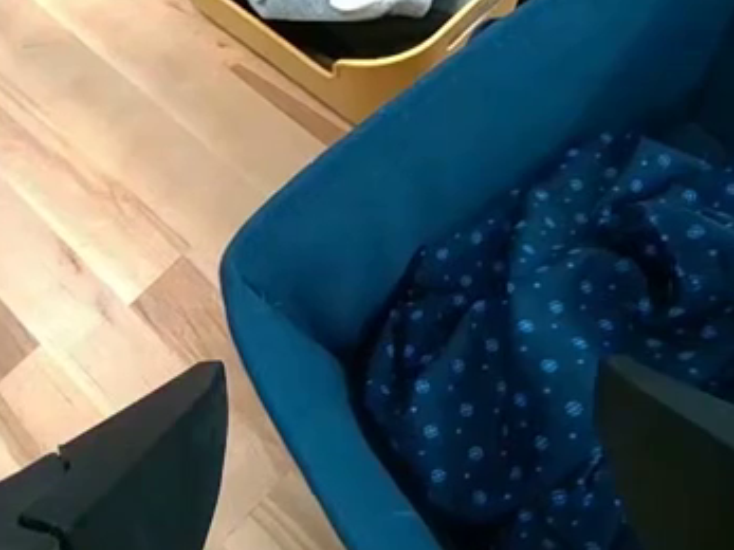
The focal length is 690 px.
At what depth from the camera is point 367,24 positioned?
1.069ft

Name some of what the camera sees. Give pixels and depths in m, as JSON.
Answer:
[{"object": "navy dotted cloth", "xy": [684, 309], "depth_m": 0.223}]

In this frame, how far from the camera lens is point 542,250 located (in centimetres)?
25.8

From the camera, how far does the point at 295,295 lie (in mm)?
245

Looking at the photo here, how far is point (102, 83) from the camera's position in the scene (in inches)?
16.16

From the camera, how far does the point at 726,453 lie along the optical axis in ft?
0.244

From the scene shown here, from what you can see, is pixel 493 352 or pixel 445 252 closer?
pixel 493 352

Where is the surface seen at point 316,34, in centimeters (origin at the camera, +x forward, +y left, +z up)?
(33.7, 2.5, 11.9)

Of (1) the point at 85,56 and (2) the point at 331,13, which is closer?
(2) the point at 331,13

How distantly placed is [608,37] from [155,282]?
0.810 feet

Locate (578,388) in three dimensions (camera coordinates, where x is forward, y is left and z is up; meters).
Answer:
(0.219, -0.067, -0.036)

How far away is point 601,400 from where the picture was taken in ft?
0.342

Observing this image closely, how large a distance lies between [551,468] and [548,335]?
1.68 inches

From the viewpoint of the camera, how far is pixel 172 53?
415mm

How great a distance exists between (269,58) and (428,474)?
26.0 centimetres

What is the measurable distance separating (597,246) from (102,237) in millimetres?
258

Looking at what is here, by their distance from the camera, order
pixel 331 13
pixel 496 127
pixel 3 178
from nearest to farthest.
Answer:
pixel 496 127
pixel 331 13
pixel 3 178

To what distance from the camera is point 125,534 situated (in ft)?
0.225
